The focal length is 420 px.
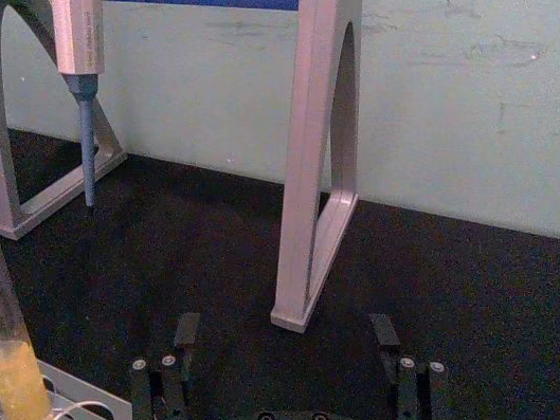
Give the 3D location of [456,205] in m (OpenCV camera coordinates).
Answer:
(0.166, -0.004, 0.396)

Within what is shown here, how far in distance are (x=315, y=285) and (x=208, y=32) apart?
10.09 inches

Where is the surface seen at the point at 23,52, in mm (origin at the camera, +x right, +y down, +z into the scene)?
(-312, -192, 487)

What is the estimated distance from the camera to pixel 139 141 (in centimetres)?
49.7

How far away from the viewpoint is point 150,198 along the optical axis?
43.2cm

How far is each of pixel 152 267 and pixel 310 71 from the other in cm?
21.7

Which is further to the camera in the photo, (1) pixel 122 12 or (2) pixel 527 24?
(1) pixel 122 12

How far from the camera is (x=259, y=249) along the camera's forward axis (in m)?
0.37

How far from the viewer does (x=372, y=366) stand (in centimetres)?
27.8

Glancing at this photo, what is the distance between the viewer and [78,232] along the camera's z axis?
1.273ft

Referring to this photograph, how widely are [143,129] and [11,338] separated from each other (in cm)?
35.3

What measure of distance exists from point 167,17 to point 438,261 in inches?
13.28

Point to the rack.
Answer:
(88,413)

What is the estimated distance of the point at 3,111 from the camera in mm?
341

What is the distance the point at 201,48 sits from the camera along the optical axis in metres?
0.40

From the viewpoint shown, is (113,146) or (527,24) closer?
(527,24)

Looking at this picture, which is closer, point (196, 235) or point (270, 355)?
point (270, 355)

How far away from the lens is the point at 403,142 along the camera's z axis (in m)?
0.38
